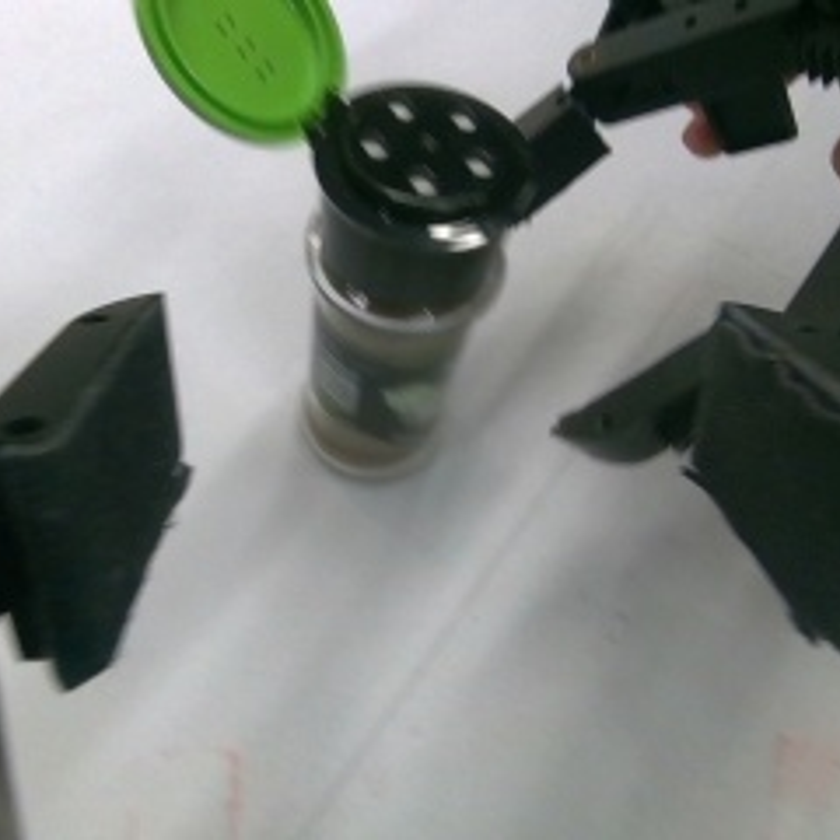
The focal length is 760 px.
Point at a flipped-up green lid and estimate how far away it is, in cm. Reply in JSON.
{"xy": [239, 64], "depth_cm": 13.5}
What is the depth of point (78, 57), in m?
0.29
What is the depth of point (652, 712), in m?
0.20
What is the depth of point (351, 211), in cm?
13.4
